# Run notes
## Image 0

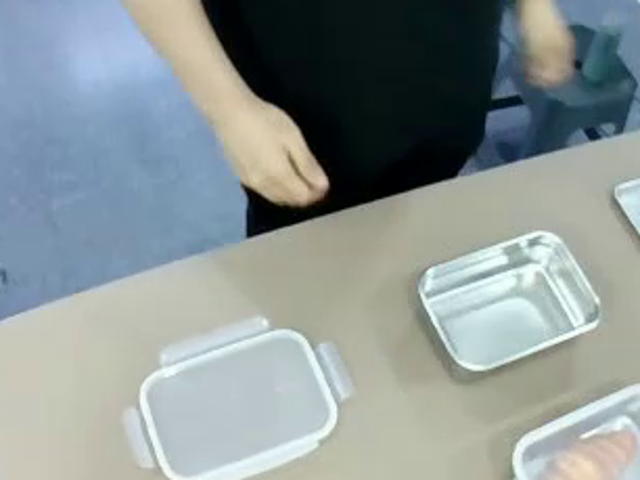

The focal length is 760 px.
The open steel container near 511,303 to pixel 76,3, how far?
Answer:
83.0 in
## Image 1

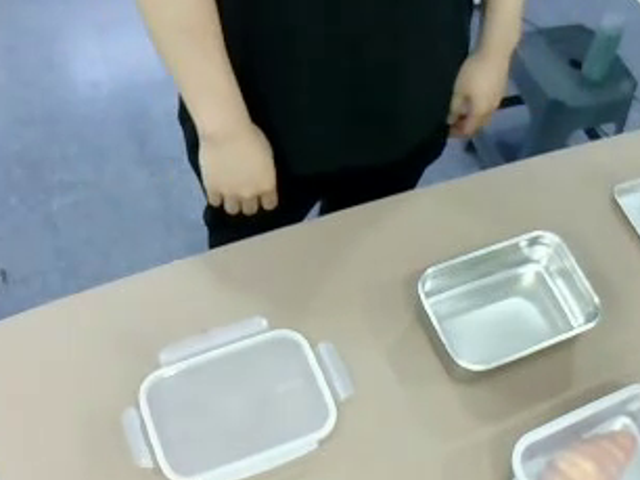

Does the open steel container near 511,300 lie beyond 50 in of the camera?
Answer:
no
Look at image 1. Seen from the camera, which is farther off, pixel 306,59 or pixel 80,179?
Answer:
pixel 80,179
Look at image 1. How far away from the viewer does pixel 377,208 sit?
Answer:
35.5 in
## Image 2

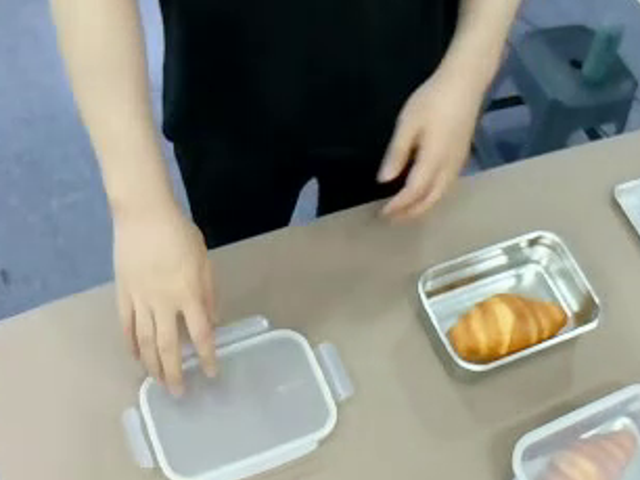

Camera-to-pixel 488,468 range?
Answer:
28.9 in
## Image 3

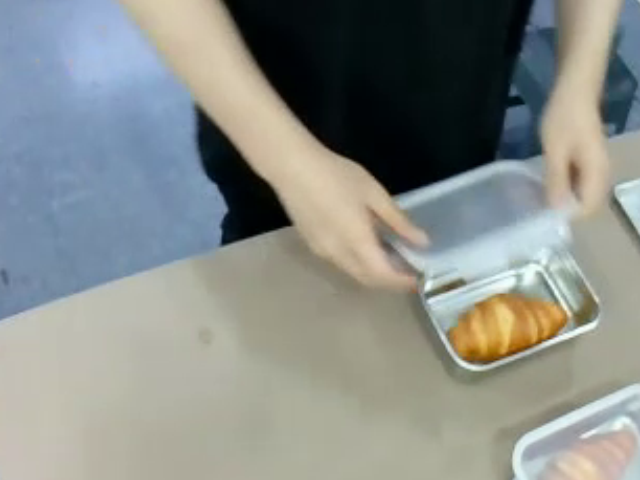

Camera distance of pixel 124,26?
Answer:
93.6 in
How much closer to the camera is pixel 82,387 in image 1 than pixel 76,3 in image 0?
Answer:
65.9 in
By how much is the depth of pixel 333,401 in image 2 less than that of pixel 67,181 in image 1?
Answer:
49.8 in
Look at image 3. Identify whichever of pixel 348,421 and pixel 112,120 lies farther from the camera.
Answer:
pixel 112,120
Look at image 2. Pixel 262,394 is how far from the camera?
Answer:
30.2 in
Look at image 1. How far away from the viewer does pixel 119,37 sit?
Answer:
92.4 in
